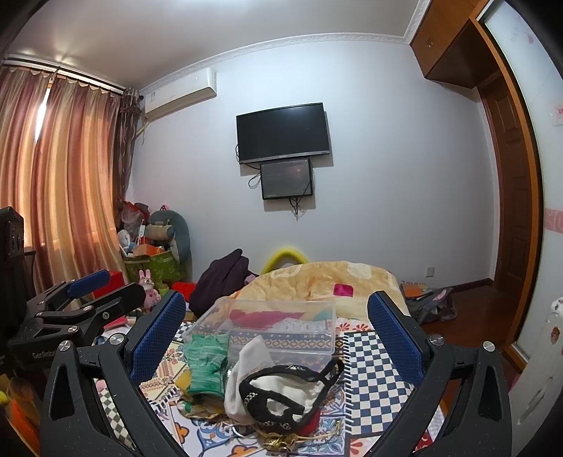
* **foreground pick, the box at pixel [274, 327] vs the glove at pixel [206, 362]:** glove
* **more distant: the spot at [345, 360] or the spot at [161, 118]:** spot at [161, 118]
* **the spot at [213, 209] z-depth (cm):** 186.9
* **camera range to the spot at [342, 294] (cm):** 83.9
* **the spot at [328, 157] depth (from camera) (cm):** 160.2
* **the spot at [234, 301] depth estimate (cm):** 47.1
